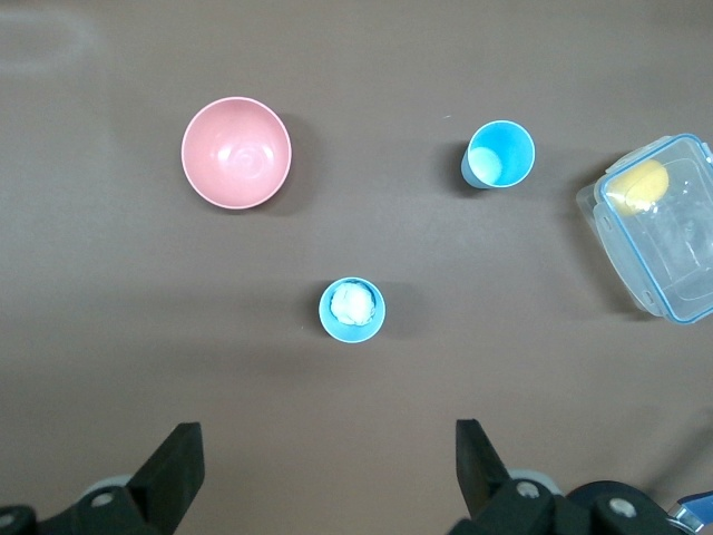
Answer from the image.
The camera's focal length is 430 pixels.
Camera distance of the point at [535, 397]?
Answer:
approx. 23.1 in
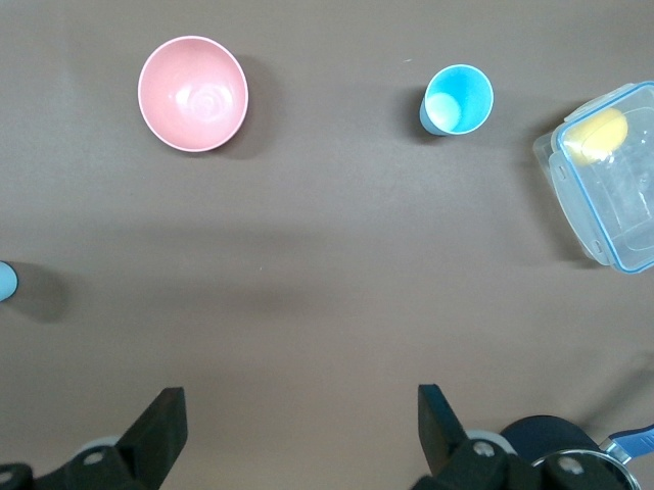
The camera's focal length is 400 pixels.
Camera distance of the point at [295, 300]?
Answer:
approx. 22.2 in
